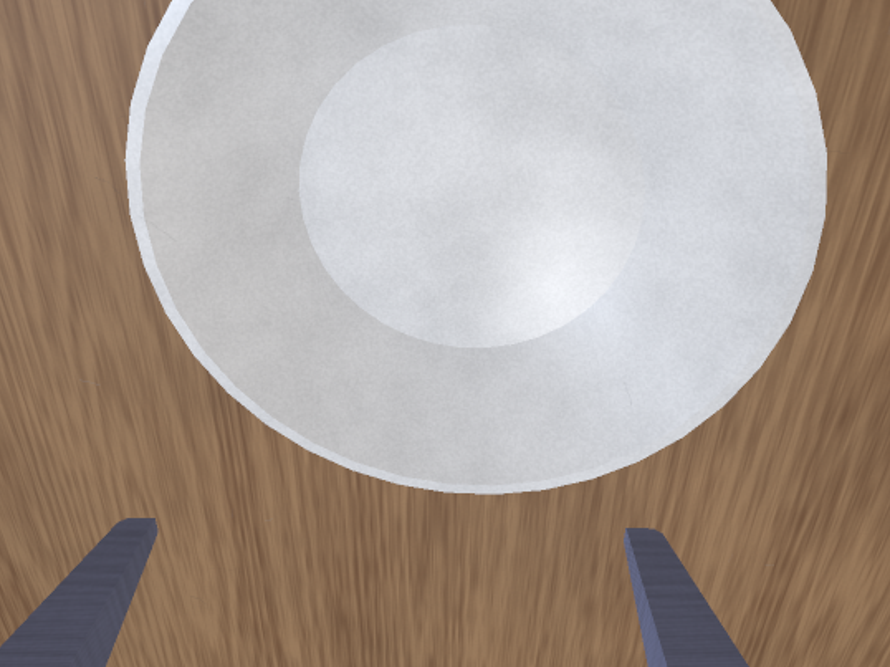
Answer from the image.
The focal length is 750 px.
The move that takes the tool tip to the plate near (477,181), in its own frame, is 17 mm to the right, 50 mm up and 56 mm forward.
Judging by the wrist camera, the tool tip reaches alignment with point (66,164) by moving up.
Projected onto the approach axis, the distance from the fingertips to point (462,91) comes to 56 mm.
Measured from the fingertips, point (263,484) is 95 mm away.
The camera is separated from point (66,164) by 181 mm.
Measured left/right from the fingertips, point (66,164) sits 82 mm to the left.
